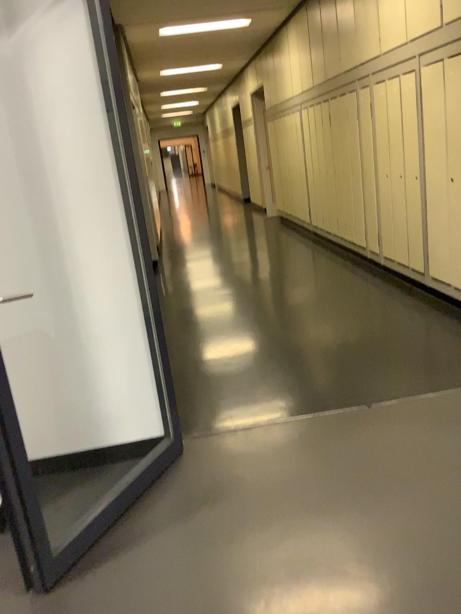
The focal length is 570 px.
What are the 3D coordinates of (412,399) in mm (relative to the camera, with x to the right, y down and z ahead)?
(970, 494, 3025)

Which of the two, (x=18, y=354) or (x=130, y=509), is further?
(x=18, y=354)

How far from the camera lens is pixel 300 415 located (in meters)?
3.00

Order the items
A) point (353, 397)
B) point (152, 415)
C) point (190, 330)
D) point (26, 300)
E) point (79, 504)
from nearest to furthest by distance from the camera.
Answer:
point (79, 504)
point (26, 300)
point (152, 415)
point (353, 397)
point (190, 330)

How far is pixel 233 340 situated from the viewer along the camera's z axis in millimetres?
4409

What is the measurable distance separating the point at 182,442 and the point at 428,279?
8.72 feet

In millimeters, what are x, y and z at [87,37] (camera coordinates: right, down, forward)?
(-580, -1097, 2321)

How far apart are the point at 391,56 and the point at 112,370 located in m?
3.40

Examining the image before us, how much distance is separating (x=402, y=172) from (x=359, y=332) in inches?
59.2

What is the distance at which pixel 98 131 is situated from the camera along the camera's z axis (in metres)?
2.42

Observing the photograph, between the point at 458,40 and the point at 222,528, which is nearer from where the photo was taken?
the point at 222,528

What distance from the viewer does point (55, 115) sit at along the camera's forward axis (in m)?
2.39

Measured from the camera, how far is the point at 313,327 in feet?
14.5

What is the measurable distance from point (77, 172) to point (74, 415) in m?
1.14

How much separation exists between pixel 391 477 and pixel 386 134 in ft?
10.9

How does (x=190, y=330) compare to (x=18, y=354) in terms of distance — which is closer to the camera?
(x=18, y=354)

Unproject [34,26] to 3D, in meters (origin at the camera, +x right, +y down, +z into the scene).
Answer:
(-0.79, -1.13, 2.30)

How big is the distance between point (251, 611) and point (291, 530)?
40 centimetres

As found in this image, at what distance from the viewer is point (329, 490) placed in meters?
2.35

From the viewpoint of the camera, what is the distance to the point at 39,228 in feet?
8.20

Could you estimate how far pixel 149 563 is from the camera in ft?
6.78

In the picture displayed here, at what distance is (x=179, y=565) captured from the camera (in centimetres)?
203

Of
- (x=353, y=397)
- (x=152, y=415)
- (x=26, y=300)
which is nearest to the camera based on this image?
(x=26, y=300)
